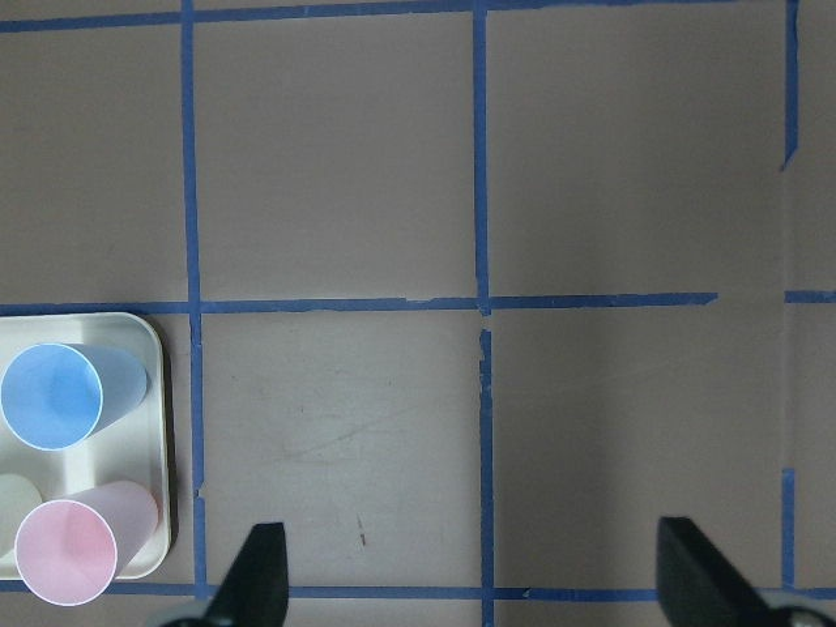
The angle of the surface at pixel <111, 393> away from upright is 7°.
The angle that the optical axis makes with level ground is 86°.
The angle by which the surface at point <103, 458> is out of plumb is 90°.
